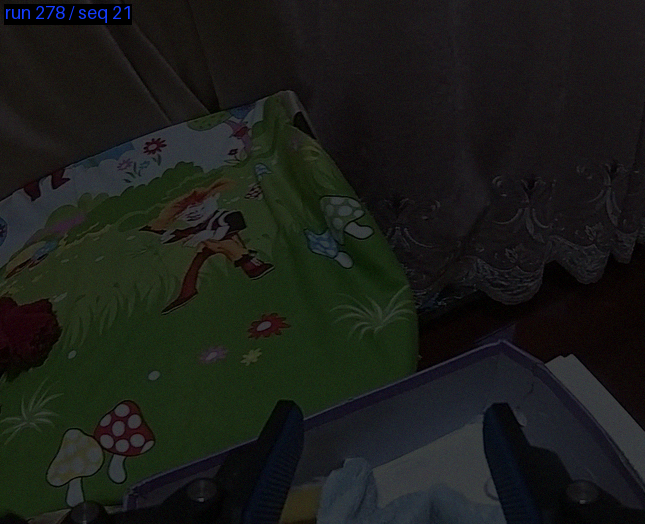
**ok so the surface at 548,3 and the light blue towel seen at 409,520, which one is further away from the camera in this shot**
As for the surface at 548,3 and the light blue towel seen at 409,520, the farther away is the surface at 548,3.

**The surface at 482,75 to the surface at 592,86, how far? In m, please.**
The distance from the surface at 482,75 to the surface at 592,86 is 0.237m.

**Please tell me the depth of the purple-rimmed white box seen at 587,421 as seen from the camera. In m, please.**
From the lens, the purple-rimmed white box seen at 587,421 is about 0.219m away.

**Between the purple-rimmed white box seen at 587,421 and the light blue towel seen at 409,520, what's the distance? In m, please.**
The 3D distance between the purple-rimmed white box seen at 587,421 and the light blue towel seen at 409,520 comes to 0.137m.

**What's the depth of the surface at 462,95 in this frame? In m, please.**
The picture puts the surface at 462,95 at a depth of 0.683m.

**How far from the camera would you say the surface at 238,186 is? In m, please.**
The surface at 238,186 sits 0.575m from the camera.

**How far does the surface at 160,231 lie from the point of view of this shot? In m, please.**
The distance from the camera to the surface at 160,231 is 0.524m.

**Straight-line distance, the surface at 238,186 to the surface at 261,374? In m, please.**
Taking depth into account, the surface at 238,186 and the surface at 261,374 are 0.333m apart.

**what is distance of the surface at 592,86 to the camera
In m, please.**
The camera sees the surface at 592,86 at a depth of 0.645m.

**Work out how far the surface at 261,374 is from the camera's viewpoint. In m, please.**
Judging by eye, the surface at 261,374 is 0.310m from the camera.

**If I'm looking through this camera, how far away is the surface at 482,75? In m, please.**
The surface at 482,75 sits 0.654m from the camera.

